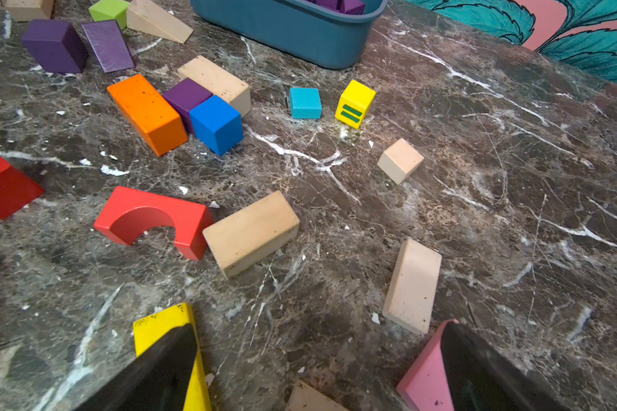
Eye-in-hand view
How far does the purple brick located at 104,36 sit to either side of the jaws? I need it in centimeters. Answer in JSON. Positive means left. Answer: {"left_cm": 20.7}
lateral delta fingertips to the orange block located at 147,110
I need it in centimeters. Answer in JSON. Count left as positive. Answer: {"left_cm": 13.7}
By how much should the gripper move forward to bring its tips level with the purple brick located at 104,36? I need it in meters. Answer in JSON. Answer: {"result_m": 0.221}
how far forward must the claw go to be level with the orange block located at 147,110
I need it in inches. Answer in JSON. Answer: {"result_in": 5.9}
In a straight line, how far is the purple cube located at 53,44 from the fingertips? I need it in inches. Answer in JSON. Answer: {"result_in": 12.5}
